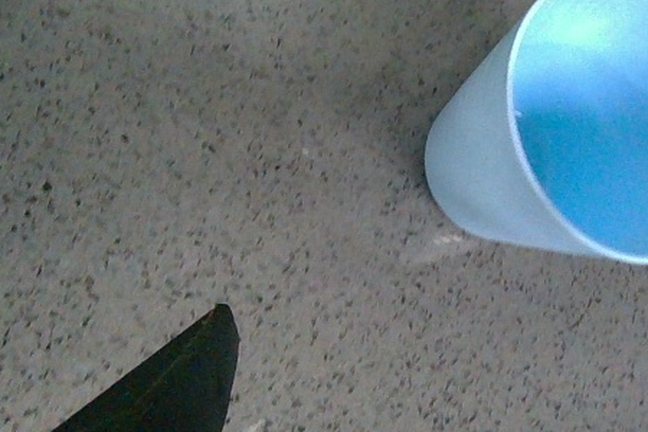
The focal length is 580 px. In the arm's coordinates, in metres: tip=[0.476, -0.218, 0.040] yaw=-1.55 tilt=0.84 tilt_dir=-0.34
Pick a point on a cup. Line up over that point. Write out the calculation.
Cup: pixel (598, 136)
Going straight down, the gripper lands at: (313, 339)
Gap right in the picture ≈ 0.079 m
Gap up in the picture ≈ 0.068 m
Picture right, in the arm's axes = (cos(yaw), sin(yaw)) = (cos(-1.55), sin(-1.55)) = (0.021, -1.000)
Picture up, in the arm's axes = (-sin(yaw), cos(yaw)) = (1.000, 0.021)
Move = gap right * picture right + gap up * picture up = 0.079 * (0.021, -1.000) + 0.068 * (1.000, 0.021) = (0.070, -0.078) m
Target = tip + move = (0.476, -0.218) + (0.070, -0.078) = (0.546, -0.296) m
Distance to move = sqrt(0.070^2 + (-0.078)^2) = 0.105 m
Lined up before moving (within 0.02 m)? 0.105 >= 0.02, so no
